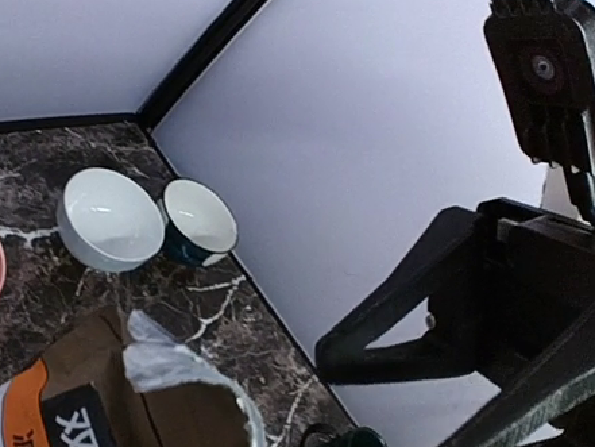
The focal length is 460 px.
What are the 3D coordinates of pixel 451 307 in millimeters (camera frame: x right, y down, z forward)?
(58, 30, 166)

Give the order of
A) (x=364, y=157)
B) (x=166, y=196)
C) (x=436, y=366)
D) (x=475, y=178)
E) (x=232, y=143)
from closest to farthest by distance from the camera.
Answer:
(x=436, y=366), (x=166, y=196), (x=475, y=178), (x=364, y=157), (x=232, y=143)

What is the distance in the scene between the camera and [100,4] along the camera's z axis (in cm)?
46.5

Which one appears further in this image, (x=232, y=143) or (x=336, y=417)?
(x=232, y=143)

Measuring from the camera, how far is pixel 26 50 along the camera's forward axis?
43.9cm

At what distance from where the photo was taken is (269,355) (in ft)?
1.944

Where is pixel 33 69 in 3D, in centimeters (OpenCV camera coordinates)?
(-31.0, -19.1, 47.1)

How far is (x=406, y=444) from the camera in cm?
69.3

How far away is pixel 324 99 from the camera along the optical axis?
641 millimetres

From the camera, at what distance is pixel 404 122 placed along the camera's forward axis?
605 millimetres

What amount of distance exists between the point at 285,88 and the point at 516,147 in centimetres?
33.3

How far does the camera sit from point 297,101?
0.657 m

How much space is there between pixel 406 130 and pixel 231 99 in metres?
0.272

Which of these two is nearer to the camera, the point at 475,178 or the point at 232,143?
the point at 475,178

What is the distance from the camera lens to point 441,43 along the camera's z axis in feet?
1.854

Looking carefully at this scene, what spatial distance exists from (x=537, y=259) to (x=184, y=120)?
26.57 inches

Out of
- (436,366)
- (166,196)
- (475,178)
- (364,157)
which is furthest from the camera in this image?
(364,157)

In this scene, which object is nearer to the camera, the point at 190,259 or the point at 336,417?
the point at 190,259

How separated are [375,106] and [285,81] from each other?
0.454ft

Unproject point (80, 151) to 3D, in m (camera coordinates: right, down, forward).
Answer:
(-0.279, -0.096, 0.550)

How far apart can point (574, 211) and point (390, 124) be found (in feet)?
1.556

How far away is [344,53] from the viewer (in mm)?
617

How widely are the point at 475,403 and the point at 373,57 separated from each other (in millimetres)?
520
